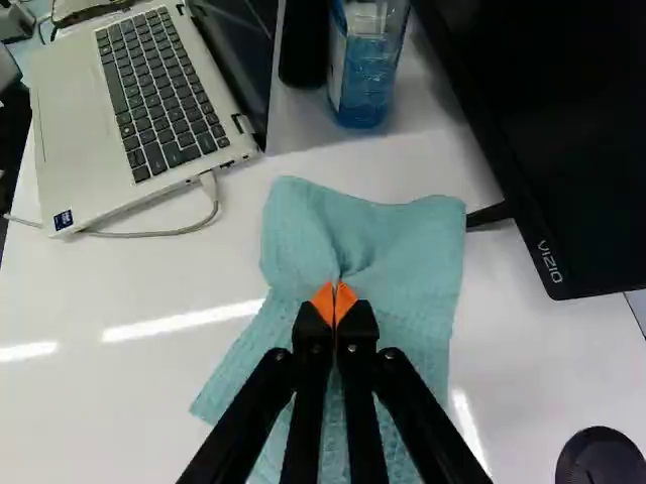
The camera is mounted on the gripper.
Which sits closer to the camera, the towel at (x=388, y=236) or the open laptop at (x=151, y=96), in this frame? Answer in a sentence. The nearer one is the towel.
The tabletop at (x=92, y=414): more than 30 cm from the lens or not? no
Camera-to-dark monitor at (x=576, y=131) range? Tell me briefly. 14.4 cm from the camera.
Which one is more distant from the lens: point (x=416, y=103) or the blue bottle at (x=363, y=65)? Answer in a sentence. I think point (x=416, y=103).
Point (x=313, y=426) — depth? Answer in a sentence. It's about 9.1 cm away.
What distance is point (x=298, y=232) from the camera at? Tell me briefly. Close to 20.5 cm.
